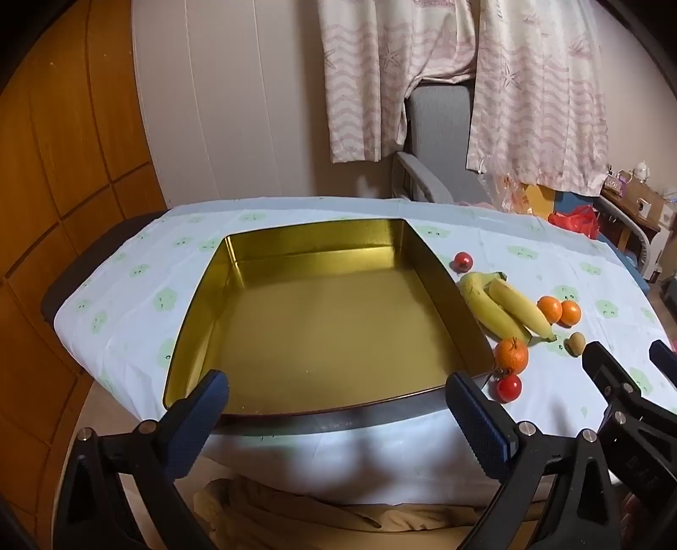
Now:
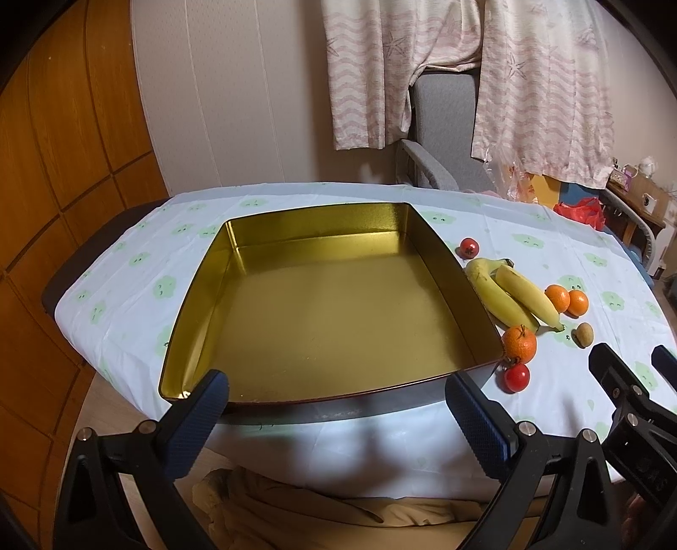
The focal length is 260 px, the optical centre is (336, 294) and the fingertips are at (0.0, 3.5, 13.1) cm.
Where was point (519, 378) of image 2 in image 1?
[511, 388]
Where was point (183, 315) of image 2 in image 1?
[186, 329]
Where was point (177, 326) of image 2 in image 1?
[180, 340]
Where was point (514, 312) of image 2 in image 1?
[506, 325]
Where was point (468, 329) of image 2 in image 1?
[461, 342]
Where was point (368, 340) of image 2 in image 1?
[365, 354]
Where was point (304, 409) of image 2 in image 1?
[304, 421]
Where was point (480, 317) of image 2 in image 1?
[473, 330]
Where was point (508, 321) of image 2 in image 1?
[501, 333]
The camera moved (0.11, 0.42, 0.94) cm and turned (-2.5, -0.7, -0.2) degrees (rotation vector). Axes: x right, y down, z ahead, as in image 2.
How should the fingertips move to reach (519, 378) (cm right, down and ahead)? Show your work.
In image 1: (511, 388)
Lens distortion: too large to triangulate
Depth ≈ 17.7 cm
Right of the camera ≈ 16.0 cm
Down from the camera ≈ 7.3 cm
Offset = (right, down, depth) - fingertips = (16.0, 7.3, 17.7) - (0.0, 3.5, 13.1) = (16.0, 3.8, 4.6) cm
Would closing now pinch that exact spot? no
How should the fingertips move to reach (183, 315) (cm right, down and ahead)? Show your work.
In image 1: (186, 329)
Lens distortion: too large to triangulate
Depth ≈ 22.0 cm
Right of the camera ≈ -14.8 cm
Down from the camera ≈ 2.1 cm
Offset = (right, down, depth) - fingertips = (-14.8, 2.1, 22.0) - (0.0, 3.5, 13.1) = (-14.8, -1.4, 8.9) cm
Would closing now pinch that exact spot? no
